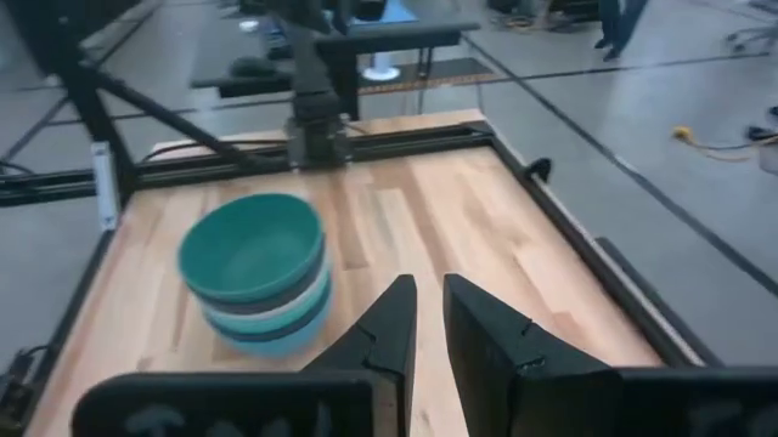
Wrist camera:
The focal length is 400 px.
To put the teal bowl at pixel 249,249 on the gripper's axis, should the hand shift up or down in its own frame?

down

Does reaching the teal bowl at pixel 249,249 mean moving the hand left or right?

left

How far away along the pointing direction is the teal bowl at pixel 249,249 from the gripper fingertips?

0.327m

